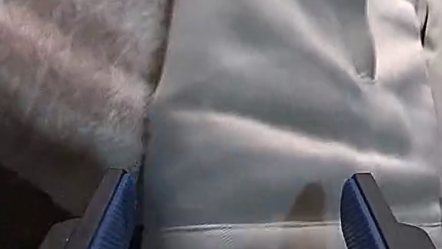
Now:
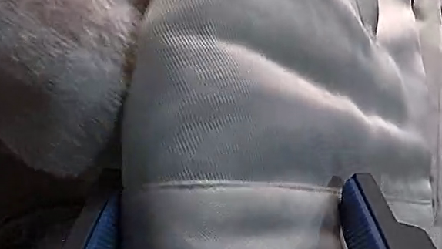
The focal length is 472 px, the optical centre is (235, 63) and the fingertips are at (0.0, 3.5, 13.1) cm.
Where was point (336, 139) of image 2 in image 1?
[328, 180]
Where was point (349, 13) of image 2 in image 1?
[338, 68]
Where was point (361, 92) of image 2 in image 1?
[356, 135]
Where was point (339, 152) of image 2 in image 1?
[331, 190]
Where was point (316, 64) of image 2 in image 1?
[306, 119]
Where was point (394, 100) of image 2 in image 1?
[394, 136]
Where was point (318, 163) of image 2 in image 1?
[309, 204]
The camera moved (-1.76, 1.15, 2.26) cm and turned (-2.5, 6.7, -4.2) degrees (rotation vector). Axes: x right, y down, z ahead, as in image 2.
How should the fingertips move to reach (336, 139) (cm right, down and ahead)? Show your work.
In image 1: (328, 180)
Lens distortion: small
Corrected for the turn = (328, 180) rotated by (2.5, -6.7, 4.2) degrees = (263, 161)
Shift in x = 263 - 336 = -73 px
Pixels from centre = 263 - 235 = 28 px
Depth = (focal length * move right - pixels from centre * move ahead) / shift = (472 * (-1.76) - 28 * 2.26) / (-73) = (-830.72 - 63.28) / (-73) = -894 / (-73) = 12.2 cm
Right of the camera = (x - centre x) * depth / focal length = (336 - 235) * 12.2 / 472 = 2.6 cm
Down from the camera = (y - centre y) * depth / focal length = (139 - 63) * 12.2 / 472 = 2.0 cm
From the fingertips = (right, down, depth) - fingertips = (2.6, 2.0, 12.2) - (0.0, 3.5, 13.1) = (2.6, -1.5, -0.9) cm
Between the fingers? maybe
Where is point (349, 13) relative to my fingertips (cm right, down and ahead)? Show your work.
In image 1: (338, 68)
Lens distortion: small
Corrected for the turn = (338, 68) rotated by (2.5, -6.7, 4.2) degrees = (282, 53)
Shift in x = 282 - 349 = -67 px
Pixels from centre = 282 - 235 = 47 px
Depth = (focal length * move right - pixels from centre * move ahead) / shift = (472 * (-1.76) - 47 * 2.26) / (-67) = (-830.72 - 106.22) / (-67) = -936.94 / (-67) = 14.0 cm
Right of the camera = (x - centre x) * depth / focal length = (349 - 235) * 14.0 / 472 = 3.4 cm
Down from the camera = (y - centre y) * depth / focal length = (13 - 63) * 14.0 / 472 = -1.5 cm
From the fingertips = (right, down, depth) - fingertips = (3.4, -1.5, 14.0) - (0.0, 3.5, 13.1) = (3.4, -5.0, 0.9) cm
Between the fingers? no
